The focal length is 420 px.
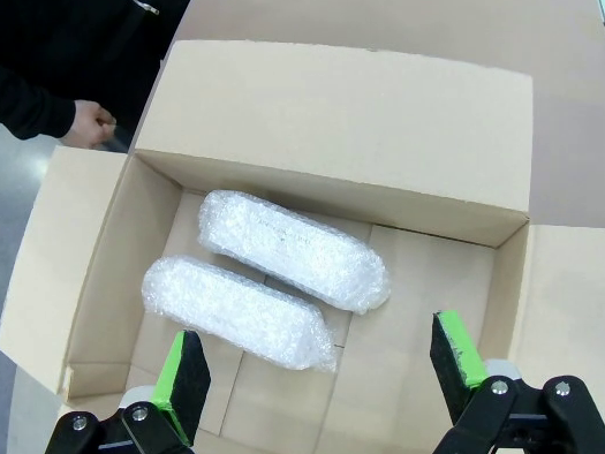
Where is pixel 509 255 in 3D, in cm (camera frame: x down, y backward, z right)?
(2.5, -32.3, 17.5)

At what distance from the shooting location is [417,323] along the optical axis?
1.214 feet

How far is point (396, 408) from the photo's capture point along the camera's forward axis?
354 mm

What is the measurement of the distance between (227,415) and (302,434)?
78 millimetres

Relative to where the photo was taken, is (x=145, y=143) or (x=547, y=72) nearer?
(x=145, y=143)

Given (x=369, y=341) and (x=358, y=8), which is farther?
(x=358, y=8)

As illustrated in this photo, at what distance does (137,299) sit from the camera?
1.357 ft

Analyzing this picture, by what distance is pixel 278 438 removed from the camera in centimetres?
36.8

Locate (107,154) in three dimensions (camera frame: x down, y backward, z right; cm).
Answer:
(-6.8, -36.7, -18.7)

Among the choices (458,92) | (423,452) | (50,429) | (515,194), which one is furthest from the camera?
(50,429)

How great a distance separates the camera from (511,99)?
298 millimetres

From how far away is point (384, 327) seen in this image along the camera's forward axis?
1.231 ft

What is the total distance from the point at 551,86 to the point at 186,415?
1.607 feet

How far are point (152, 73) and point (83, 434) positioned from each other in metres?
0.79

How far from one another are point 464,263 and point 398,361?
0.364 feet

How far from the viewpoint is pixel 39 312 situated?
0.34 metres

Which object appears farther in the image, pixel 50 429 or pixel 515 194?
pixel 50 429

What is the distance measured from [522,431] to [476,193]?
225mm

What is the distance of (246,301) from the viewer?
1.090 ft

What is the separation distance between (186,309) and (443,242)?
24.3 centimetres

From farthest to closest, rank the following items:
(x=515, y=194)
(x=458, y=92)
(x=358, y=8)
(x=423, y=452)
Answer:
1. (x=358, y=8)
2. (x=423, y=452)
3. (x=458, y=92)
4. (x=515, y=194)

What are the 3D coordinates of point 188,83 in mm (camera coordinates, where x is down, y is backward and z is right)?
(-133, -362, -106)

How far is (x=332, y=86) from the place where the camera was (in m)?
0.33
